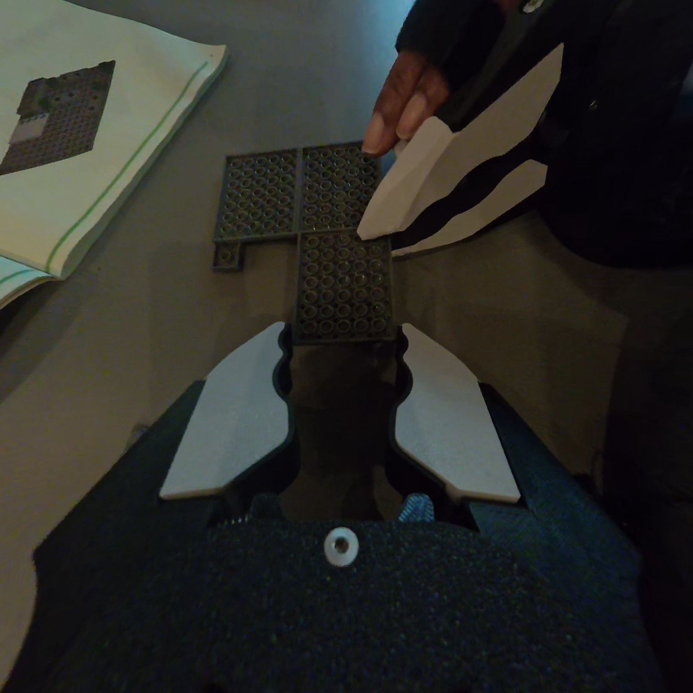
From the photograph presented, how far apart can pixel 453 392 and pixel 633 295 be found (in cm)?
17.1

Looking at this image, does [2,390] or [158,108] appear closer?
[2,390]

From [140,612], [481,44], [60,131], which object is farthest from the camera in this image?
[60,131]

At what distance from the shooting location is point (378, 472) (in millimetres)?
140

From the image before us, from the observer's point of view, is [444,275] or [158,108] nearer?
[444,275]

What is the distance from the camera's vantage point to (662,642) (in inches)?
4.82

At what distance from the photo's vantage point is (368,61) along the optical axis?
22.1 centimetres

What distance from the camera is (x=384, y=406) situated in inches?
5.88

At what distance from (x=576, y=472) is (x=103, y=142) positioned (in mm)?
332

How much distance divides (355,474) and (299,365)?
61 mm

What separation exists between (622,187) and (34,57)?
0.394 m

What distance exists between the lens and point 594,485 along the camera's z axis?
0.470ft

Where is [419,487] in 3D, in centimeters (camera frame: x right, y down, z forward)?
(1.7, 3.3, 6.8)

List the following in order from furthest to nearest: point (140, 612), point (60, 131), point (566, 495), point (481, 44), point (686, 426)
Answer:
1. point (60, 131)
2. point (686, 426)
3. point (481, 44)
4. point (566, 495)
5. point (140, 612)

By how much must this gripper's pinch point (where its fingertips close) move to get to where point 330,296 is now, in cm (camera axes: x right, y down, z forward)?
(-0.7, -1.6, -0.1)

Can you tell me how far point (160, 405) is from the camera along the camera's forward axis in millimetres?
144

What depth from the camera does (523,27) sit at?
9.1 centimetres

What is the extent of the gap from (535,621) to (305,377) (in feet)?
0.401

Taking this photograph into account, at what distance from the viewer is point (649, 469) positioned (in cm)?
13.6

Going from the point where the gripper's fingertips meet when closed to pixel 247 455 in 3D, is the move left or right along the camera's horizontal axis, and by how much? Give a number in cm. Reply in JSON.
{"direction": "left", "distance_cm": 2.2}

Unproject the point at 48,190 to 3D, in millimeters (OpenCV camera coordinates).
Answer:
(-173, -91, 169)

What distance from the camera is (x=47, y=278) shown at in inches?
5.90

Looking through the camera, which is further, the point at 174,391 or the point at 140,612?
the point at 174,391

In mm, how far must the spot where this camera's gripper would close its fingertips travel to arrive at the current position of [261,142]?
147

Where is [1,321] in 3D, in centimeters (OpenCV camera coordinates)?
(-17.9, -1.3, 15.1)

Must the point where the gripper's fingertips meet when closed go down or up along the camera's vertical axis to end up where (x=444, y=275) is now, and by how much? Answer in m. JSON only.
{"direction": "up", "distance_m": 0.033}

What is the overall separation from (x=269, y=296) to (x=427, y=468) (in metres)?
0.128
